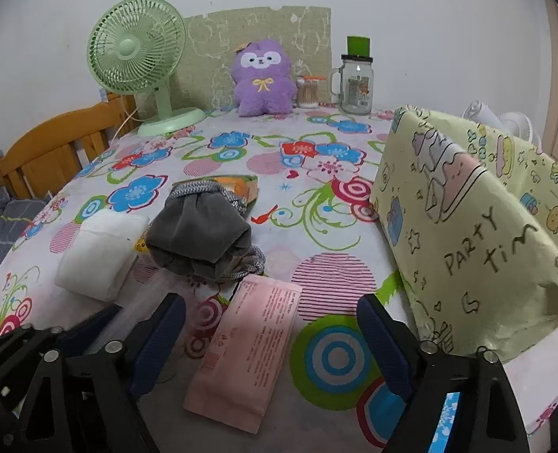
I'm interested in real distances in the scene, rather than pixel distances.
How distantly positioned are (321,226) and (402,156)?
0.089 meters

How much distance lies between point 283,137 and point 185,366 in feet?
1.124

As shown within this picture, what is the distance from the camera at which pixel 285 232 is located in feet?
0.645

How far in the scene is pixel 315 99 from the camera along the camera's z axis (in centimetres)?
53.5

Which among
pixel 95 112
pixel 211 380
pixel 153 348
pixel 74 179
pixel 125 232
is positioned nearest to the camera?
pixel 153 348

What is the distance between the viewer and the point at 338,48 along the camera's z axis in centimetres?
50.5

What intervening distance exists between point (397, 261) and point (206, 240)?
122 millimetres

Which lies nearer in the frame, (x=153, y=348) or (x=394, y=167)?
(x=153, y=348)

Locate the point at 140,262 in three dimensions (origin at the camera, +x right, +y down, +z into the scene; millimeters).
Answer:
(-113, 29, 175)

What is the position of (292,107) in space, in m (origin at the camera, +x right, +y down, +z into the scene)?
(0.032, -0.265, 0.499)

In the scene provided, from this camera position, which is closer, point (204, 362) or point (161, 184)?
point (204, 362)

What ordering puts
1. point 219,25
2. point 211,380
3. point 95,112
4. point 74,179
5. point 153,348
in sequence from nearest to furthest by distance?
point 153,348, point 211,380, point 74,179, point 219,25, point 95,112

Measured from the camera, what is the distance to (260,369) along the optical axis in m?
0.106

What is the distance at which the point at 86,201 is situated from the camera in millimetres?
262

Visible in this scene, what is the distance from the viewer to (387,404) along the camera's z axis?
0.298 ft

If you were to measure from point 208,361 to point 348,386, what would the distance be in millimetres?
73

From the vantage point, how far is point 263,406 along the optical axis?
0.306ft

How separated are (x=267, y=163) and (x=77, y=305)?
256 millimetres

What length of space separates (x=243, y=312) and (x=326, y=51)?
65.3cm

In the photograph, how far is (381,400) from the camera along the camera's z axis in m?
0.093

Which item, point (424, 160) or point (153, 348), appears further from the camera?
point (424, 160)

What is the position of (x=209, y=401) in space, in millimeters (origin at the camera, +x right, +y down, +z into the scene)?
(-33, 86, 93)

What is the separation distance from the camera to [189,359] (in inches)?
4.57
